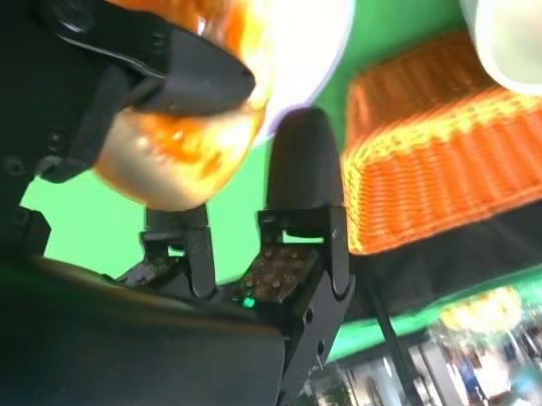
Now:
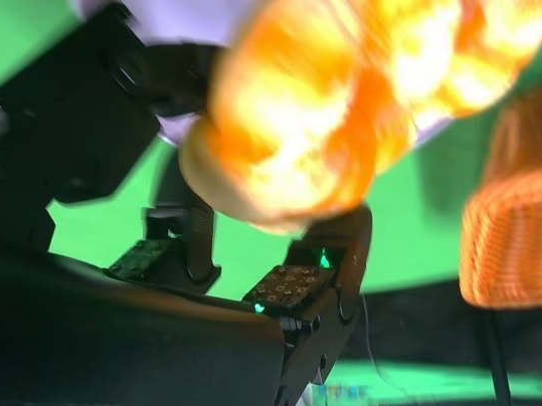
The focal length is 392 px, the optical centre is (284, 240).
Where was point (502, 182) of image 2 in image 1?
[363, 141]
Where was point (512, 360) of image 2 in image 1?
[390, 304]
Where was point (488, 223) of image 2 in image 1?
[358, 178]
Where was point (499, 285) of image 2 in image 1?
[372, 234]
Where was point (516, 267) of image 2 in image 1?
[382, 217]
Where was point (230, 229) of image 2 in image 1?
[120, 232]
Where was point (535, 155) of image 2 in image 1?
[382, 117]
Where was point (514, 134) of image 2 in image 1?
[363, 103]
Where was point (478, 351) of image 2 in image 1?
[363, 303]
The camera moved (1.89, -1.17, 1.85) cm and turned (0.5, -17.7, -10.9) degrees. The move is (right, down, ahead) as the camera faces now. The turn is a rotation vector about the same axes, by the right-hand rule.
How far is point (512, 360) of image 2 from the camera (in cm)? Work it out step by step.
Match in image 1: (390, 304)
Lens distortion: small
Corrected for the turn = (390, 304) rotated by (-0.5, 17.7, 10.9) degrees = (519, 351)
Parallax in y = 351 - 360 = -9 px, too small to triangulate
Depth ≈ 68.7 cm
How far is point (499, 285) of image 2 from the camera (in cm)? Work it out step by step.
Match in image 1: (372, 234)
Lens distortion: small
Corrected for the turn = (372, 234) rotated by (-0.5, 17.7, 10.9) degrees = (512, 268)
Parallax in y = 268 - 285 = -17 px
Pixels from centre = 268 - 240 = 28 px
Depth = (focal length * move down - pixels from centre * move ahead) / parallax = (392 * (-1.17) - 28 * 1.85) / (-17) = (-458.64 - 51.8) / (-17) = -510.44 / (-17) = 30.0 cm
